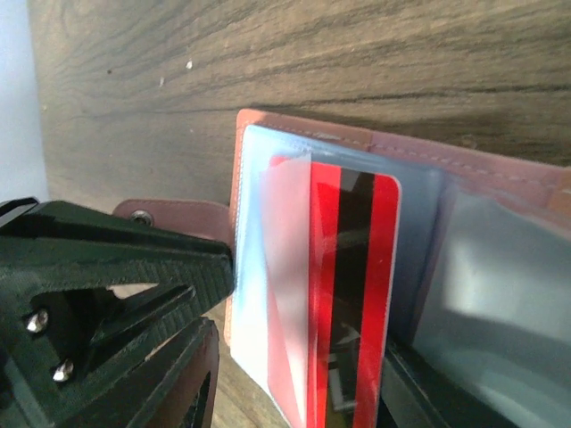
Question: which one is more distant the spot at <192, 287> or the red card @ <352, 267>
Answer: The spot at <192, 287>

